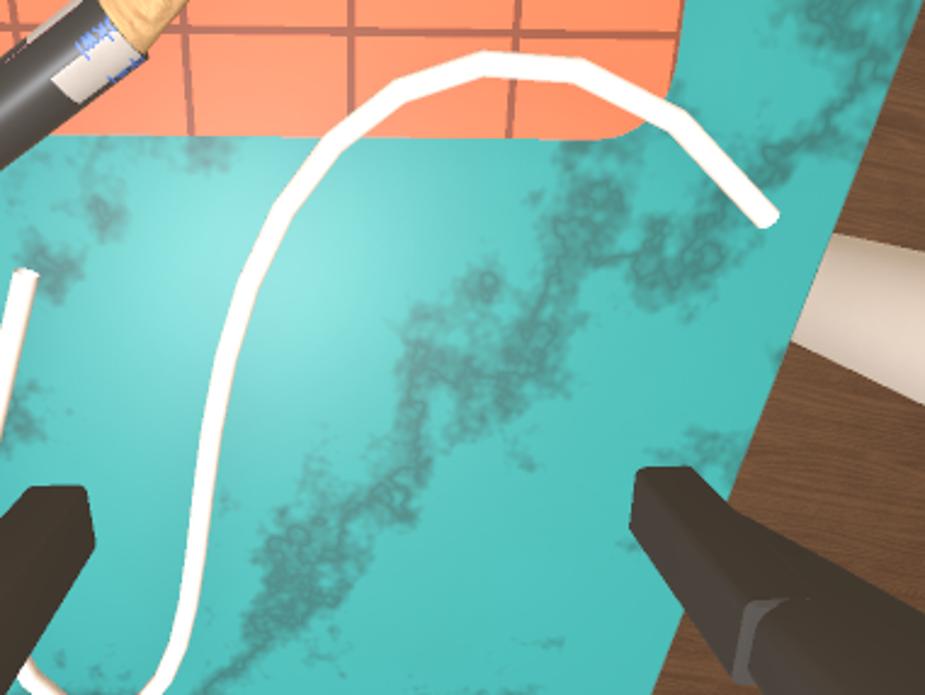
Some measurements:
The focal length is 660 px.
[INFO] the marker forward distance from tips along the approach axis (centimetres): 7
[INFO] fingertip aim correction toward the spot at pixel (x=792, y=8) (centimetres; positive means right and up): (+10, +8)
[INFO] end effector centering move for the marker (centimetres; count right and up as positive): (-7, +6)
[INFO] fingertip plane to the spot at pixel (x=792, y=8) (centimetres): 9
